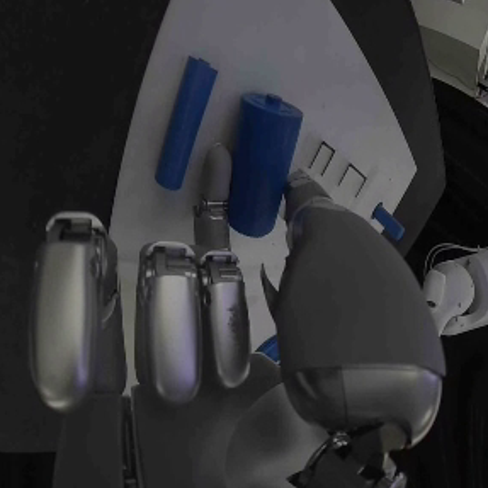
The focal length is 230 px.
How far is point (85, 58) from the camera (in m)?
0.07
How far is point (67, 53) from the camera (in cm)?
7.0
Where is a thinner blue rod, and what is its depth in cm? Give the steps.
Location: (184, 123)
Edge pixels: (169, 119), (199, 129)
Span in pixels = √((199 - 169)² + (129 - 119)²) = 32 px
Physical span ≈ 1.4 cm
Depth = focal length × physical span / span in pixels = 230 × 1.4 / 32 = 10.1 cm
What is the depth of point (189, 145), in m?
0.10
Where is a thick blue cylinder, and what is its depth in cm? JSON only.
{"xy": [259, 160], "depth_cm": 11.4}
